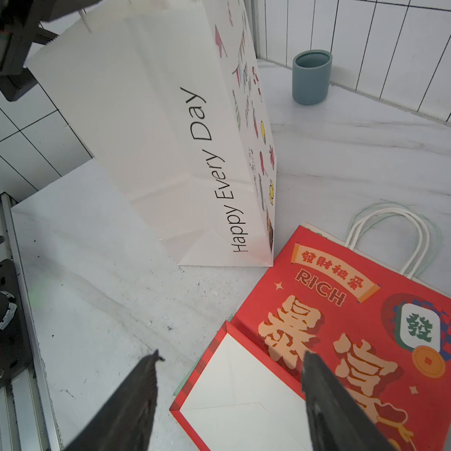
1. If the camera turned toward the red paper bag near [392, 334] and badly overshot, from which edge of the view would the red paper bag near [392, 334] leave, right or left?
Left
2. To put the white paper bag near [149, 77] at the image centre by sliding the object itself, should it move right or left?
Right
